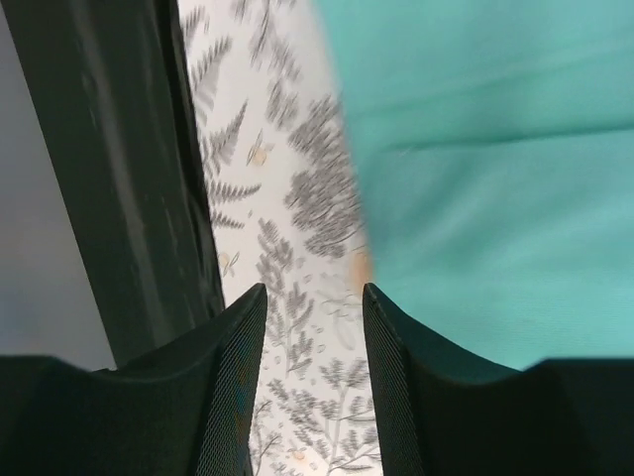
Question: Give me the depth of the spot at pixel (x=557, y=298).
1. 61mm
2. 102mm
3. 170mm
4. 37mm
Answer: 3

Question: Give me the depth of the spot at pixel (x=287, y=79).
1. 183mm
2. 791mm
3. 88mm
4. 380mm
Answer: 1

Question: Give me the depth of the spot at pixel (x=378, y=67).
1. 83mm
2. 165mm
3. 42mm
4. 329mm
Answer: 2

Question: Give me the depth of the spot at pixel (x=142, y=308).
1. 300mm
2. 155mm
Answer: 1

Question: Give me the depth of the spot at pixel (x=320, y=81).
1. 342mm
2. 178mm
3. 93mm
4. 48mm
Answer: 2

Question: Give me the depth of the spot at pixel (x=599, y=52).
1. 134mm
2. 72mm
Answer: 1

